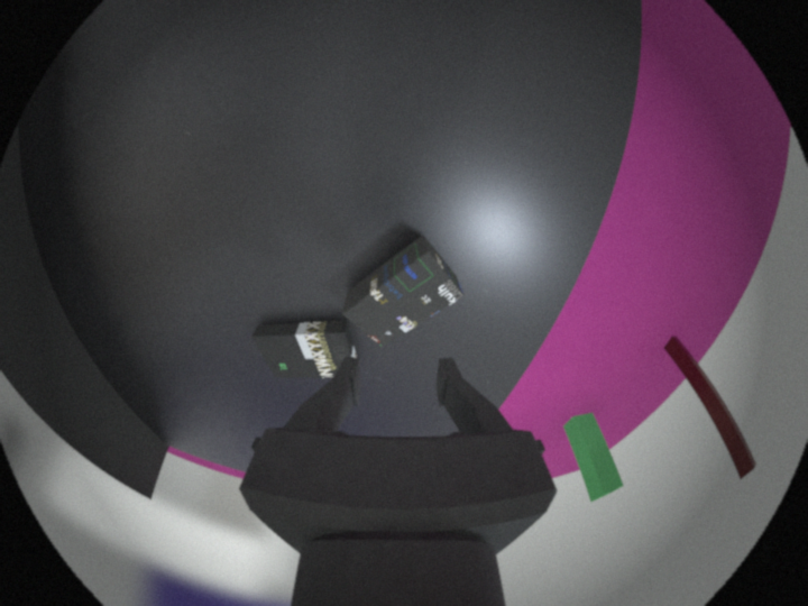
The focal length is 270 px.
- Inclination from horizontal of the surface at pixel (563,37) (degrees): 0 deg
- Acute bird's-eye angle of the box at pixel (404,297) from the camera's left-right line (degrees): 39 deg
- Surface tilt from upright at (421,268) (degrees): 90 deg
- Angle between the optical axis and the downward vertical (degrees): 36 deg
